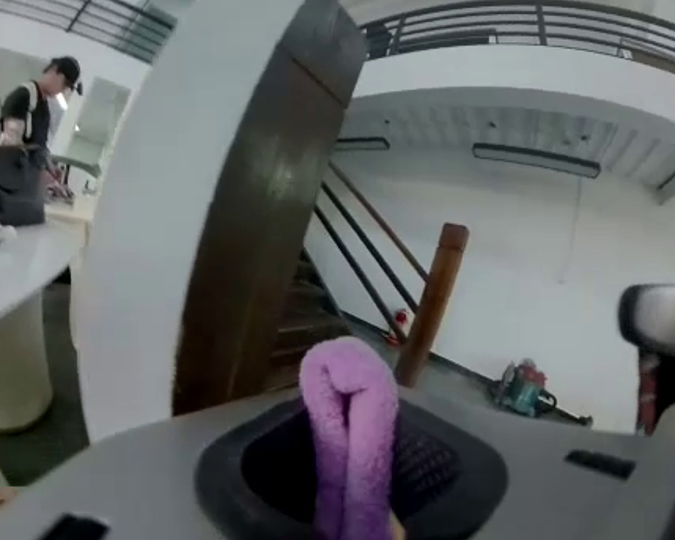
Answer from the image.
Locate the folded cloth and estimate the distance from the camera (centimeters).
(353, 452), 7 cm
